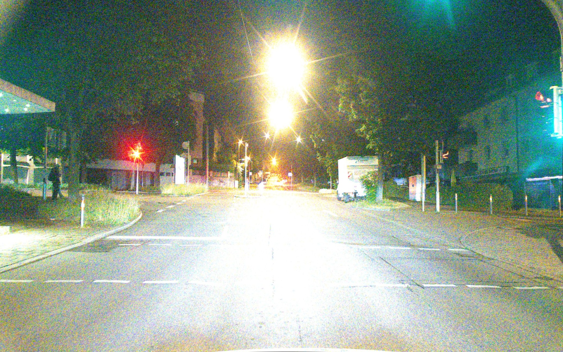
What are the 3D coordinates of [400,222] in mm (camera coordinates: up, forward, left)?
(-1760, 17621, -4248)

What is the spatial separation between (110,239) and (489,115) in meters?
37.8

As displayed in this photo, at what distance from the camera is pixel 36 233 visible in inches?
477

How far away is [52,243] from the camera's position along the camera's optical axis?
10631 mm

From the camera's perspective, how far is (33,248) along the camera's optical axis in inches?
383

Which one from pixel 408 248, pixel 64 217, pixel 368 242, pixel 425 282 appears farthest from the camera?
pixel 64 217

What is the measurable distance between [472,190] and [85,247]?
886 inches

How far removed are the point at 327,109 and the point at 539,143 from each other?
685 inches

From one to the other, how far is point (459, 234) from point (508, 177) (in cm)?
2679

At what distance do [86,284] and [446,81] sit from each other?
2288cm

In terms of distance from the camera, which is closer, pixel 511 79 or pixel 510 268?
pixel 510 268

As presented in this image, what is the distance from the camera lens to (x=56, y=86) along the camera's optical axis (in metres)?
15.3

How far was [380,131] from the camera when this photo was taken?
26.4 m

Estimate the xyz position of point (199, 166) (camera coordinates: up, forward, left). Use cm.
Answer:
(101, 7224, 1319)

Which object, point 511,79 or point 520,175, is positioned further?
point 511,79

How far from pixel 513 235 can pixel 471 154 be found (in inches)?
1393

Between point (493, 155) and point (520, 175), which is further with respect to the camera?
point (493, 155)

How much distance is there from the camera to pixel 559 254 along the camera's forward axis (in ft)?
32.5

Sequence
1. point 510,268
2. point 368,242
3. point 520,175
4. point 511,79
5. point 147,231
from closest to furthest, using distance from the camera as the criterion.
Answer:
point 510,268, point 368,242, point 147,231, point 520,175, point 511,79

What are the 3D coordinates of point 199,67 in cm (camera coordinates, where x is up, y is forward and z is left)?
(481, 2252, 412)

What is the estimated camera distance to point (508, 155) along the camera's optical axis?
3856 cm

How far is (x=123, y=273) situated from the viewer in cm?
775

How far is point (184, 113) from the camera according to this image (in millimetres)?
50217
